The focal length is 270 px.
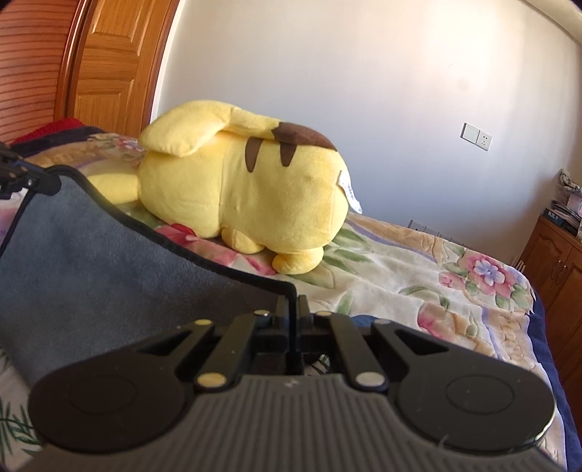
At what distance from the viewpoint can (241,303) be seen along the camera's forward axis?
6.16 inches

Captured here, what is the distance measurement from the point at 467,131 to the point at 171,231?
53.57 inches

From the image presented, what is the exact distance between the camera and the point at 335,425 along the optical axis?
0.04m

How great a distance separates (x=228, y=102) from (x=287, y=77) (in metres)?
0.38

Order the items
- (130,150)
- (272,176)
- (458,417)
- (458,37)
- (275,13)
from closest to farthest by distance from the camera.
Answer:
(458,417) < (272,176) < (130,150) < (458,37) < (275,13)

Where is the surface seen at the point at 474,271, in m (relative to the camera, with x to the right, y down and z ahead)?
(0.451, 0.082, 0.554)

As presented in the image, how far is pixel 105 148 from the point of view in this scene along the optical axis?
60.9 centimetres

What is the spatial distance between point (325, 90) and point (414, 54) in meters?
0.52

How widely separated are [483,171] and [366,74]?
2.542 ft

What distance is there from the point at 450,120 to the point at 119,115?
72.81 inches

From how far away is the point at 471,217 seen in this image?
1208mm

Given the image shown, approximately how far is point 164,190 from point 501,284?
770 mm

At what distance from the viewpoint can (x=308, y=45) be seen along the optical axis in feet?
3.72

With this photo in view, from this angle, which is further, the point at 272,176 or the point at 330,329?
the point at 272,176

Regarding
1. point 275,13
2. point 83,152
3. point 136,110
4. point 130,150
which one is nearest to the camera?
point 83,152

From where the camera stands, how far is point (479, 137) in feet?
3.44

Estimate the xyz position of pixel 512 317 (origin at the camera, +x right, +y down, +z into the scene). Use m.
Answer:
(0.481, 0.174, 0.425)

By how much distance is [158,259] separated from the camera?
0.18 meters

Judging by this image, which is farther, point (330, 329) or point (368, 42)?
point (368, 42)

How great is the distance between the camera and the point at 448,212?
4.090 feet

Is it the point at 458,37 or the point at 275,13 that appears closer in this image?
the point at 458,37

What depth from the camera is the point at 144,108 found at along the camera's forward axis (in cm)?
142.4

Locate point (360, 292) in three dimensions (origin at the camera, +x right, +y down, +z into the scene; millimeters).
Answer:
(106, 84, 407)
